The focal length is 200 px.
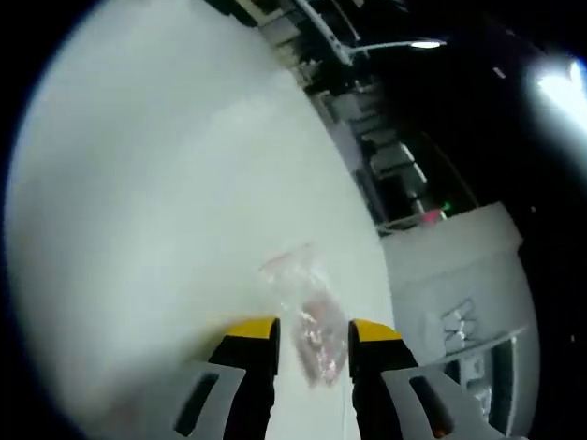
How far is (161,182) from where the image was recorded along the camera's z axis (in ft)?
0.284

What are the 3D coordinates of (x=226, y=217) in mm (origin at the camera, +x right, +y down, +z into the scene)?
(-43, -2, 123)

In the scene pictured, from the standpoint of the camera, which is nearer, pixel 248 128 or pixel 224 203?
pixel 224 203

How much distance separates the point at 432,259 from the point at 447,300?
0.610 m

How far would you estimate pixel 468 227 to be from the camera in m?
2.014

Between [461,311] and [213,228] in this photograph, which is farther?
[461,311]

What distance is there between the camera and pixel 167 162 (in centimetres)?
9.2

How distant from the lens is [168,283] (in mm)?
76

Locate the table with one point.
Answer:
[137, 230]

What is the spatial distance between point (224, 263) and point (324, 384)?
0.162m

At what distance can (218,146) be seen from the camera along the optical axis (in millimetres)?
133

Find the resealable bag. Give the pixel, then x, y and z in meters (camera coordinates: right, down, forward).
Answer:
(309,317), at (0.014, 0.091, 0.169)

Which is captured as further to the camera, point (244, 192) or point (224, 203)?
point (244, 192)

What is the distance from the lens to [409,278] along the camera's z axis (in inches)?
85.59

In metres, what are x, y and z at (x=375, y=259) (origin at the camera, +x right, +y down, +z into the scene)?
(0.276, 0.133, 0.618)

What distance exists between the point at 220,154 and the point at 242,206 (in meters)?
0.042

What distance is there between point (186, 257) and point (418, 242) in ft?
9.566

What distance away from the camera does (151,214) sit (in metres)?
0.078

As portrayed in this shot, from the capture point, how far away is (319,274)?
0.214m
